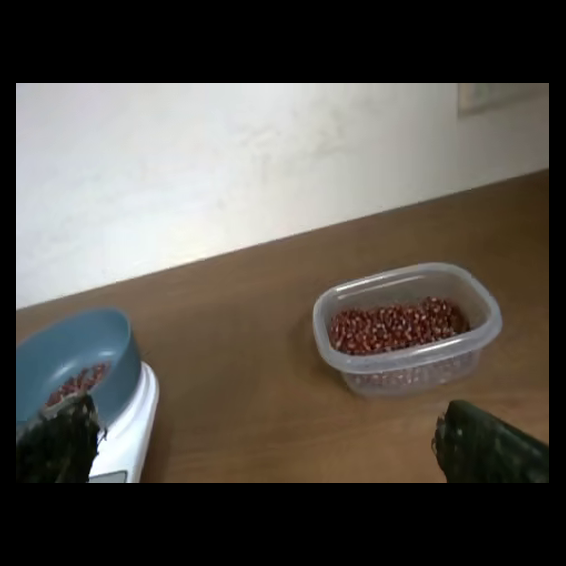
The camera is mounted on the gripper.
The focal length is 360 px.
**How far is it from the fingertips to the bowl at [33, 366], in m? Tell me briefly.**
The separation between the fingertips and the bowl at [33, 366] measures 0.433 metres.

